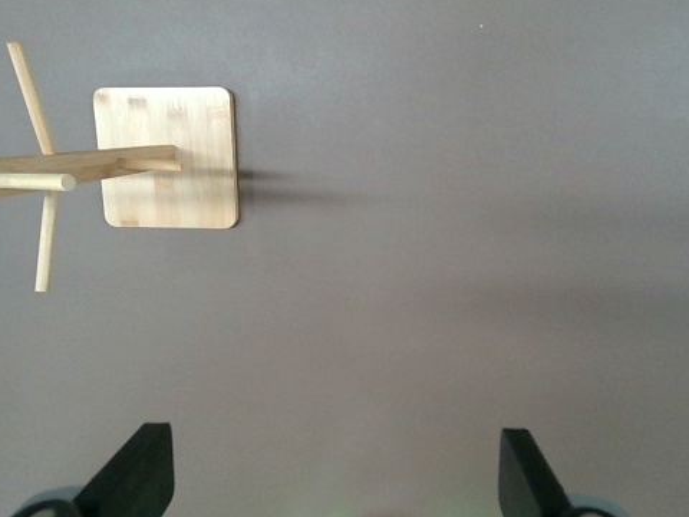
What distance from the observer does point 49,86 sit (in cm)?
65.2

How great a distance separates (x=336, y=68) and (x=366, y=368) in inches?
13.96

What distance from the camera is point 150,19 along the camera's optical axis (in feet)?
2.034

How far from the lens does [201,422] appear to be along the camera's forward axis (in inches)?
28.79

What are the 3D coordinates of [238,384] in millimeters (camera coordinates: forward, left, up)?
(712, 132, -158)

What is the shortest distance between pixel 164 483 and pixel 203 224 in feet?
1.746

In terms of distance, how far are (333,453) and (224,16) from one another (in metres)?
0.539

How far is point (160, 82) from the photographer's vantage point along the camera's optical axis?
635 millimetres

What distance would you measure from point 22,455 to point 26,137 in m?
0.430

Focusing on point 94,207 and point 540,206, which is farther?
point 94,207

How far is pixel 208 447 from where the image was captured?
73.9 centimetres

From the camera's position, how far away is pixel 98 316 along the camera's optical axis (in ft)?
2.338

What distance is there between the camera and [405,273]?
2.142ft

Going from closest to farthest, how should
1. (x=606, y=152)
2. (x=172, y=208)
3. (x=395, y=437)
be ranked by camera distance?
(x=606, y=152), (x=172, y=208), (x=395, y=437)

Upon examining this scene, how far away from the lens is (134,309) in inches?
27.74

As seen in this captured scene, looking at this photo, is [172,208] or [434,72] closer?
[434,72]

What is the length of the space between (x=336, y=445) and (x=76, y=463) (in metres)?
0.357

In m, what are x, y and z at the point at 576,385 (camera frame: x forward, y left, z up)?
(0.660, -0.281, -0.154)

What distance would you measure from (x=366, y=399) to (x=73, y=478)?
16.62 inches

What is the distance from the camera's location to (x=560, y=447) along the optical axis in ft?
2.234

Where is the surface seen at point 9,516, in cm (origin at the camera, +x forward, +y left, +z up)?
(80.2, 46.8, -36.0)

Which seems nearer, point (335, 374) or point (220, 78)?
point (220, 78)

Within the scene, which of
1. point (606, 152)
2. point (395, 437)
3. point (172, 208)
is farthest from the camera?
point (395, 437)
